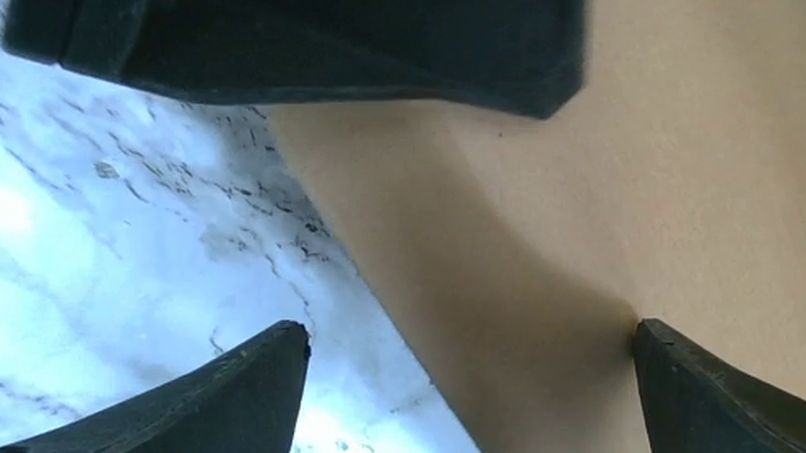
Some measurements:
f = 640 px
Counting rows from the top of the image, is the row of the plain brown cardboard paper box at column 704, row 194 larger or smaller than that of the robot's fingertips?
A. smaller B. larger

A. smaller

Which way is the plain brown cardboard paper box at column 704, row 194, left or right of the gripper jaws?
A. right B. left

A. right

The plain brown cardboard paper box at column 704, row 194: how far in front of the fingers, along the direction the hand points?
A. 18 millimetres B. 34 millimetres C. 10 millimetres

B. 34 millimetres

